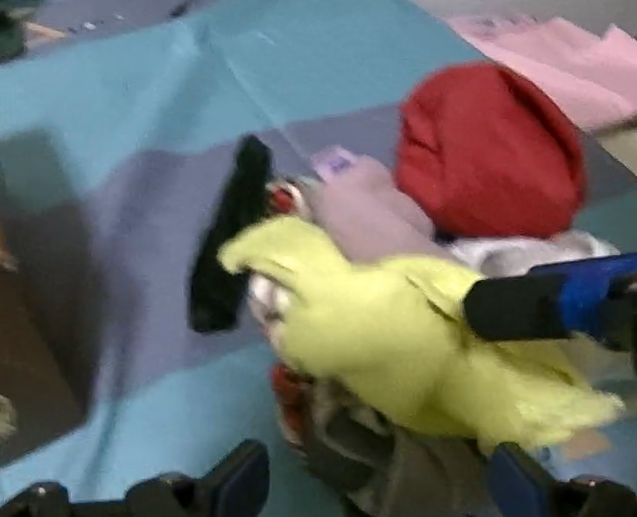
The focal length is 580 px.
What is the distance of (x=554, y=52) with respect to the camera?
78.5 centimetres

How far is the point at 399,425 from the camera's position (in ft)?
0.671

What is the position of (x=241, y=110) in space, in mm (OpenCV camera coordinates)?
(-60, -114, 435)

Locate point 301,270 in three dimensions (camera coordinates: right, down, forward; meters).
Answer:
(-0.007, 0.005, 0.228)

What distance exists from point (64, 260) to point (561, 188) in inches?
10.77

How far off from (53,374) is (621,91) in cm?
74.0

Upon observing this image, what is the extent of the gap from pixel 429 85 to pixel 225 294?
15.9 cm

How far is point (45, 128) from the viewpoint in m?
0.412

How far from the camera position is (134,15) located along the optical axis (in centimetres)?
56.0

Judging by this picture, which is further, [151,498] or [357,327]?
[357,327]

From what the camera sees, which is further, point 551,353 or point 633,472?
point 633,472

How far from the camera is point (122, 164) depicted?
0.370 m

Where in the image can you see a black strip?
(221, 278)

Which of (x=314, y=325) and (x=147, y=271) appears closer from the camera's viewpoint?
(x=314, y=325)

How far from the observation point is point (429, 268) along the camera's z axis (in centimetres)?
21.1

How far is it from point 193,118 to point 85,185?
0.328ft

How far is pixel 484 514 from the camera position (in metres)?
0.227

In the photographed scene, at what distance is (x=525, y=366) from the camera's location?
19.2 cm
